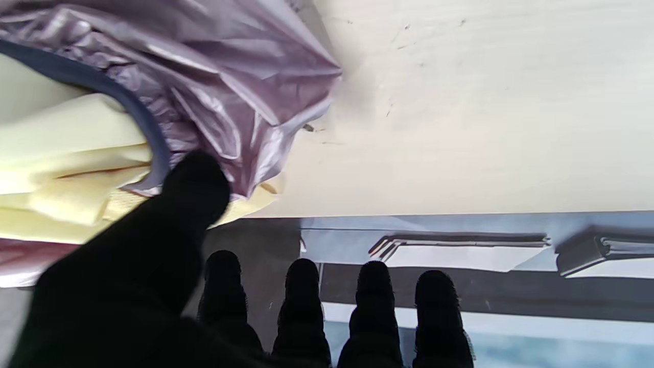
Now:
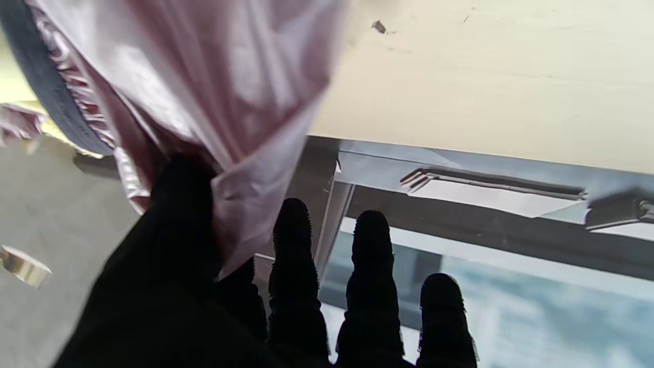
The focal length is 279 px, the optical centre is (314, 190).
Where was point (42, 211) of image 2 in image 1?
out of view
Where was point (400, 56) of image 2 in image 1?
[335, 147]
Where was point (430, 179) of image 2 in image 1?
[397, 245]
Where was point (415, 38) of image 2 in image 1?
[345, 132]
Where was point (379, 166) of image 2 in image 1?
[344, 240]
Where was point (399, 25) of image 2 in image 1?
[326, 124]
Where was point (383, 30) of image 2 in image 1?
[311, 129]
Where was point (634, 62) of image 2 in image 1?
[554, 130]
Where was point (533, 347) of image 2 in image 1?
out of view
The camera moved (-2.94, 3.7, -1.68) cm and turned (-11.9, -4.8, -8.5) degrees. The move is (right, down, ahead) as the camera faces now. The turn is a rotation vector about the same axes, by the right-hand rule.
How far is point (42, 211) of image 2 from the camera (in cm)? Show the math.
Same point in image 1: out of view, so can't triangulate
Estimated depth ≈ 71.5 cm
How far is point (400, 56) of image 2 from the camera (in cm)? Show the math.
Same point in image 1: (335, 147)
Lens distortion: small
Without the rotation = (335, 147) rotated by (11.9, 4.8, 8.5) degrees = (372, 90)
Parallax in y = 90 - 56 = 34 px
Pixels from centre = 90 - 190 = -100 px
Depth = (focal length · move down - pixels from centre · move ahead) / parallax = (279 · 3.7 - (-100) · (-1.68)) / 34 = (1032.3 - 168) / 34 = 864.3 / 34 = 25.4 cm
